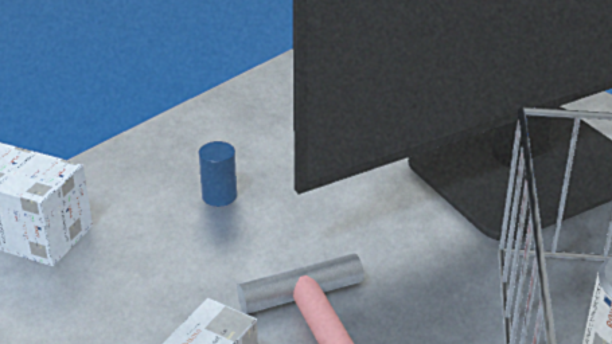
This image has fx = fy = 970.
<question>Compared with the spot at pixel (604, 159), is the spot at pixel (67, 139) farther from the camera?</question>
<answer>Yep.</answer>
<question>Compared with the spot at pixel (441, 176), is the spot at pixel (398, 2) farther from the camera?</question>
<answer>Nope.</answer>
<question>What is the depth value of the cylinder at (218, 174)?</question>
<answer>95.3 centimeters.</answer>
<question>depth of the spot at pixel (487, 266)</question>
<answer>90.3 centimeters.</answer>
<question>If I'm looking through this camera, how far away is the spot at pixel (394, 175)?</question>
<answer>102.0 centimeters.</answer>
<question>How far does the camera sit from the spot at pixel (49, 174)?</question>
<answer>89.7 centimeters.</answer>
